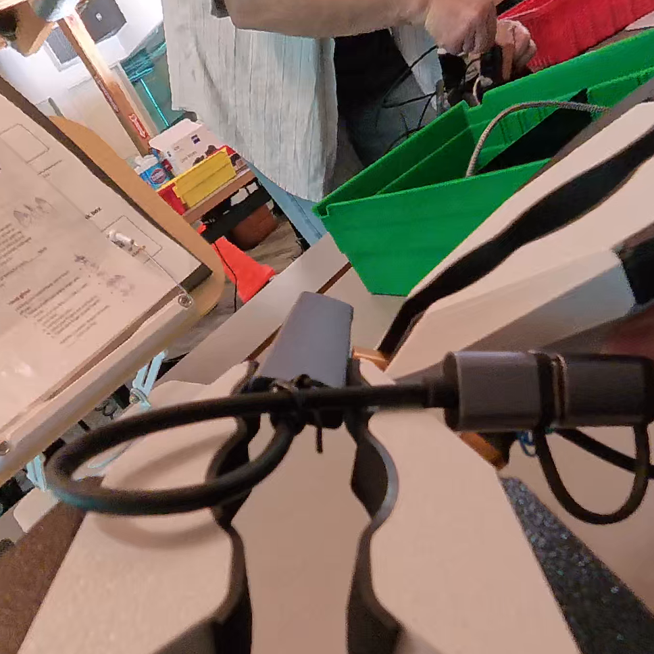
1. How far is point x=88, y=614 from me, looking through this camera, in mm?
Around 64mm.
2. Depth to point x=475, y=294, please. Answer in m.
Around 0.138m.
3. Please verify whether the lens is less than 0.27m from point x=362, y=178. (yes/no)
No.
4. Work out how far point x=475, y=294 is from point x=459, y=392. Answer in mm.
Around 32mm.
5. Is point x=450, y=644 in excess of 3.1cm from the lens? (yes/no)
Yes.
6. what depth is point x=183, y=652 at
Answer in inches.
Around 2.4in.
